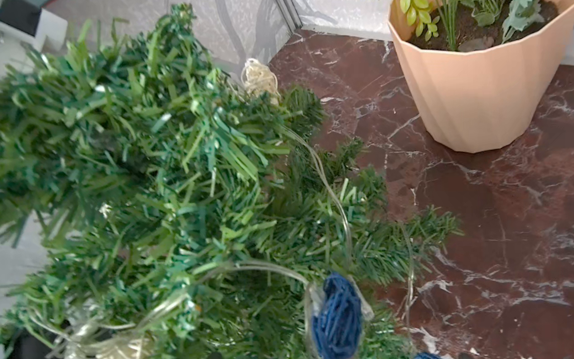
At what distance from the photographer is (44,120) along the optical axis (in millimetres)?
146

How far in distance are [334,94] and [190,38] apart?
1.651ft

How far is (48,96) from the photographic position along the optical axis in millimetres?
142

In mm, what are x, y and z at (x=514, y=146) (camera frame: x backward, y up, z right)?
(-386, 43, 319)

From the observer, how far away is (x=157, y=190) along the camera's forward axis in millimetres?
165

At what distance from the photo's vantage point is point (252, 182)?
0.143m

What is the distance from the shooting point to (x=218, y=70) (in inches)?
5.75

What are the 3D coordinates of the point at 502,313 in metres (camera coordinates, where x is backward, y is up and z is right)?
(-0.302, -0.138, 0.238)

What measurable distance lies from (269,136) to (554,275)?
358 mm

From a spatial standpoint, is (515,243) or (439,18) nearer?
(515,243)

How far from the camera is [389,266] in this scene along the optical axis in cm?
21.8

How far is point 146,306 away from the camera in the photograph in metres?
0.180

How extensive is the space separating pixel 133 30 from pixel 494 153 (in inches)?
27.10

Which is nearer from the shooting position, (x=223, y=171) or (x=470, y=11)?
(x=223, y=171)

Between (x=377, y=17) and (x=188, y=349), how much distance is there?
2.287 feet

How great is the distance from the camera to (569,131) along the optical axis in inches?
14.11

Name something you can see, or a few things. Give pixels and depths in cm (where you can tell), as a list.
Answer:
- cream ball [260, 76]
- tree [146, 180]: 16.9 cm
- string lights [337, 322]

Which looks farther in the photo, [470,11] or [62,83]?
[470,11]
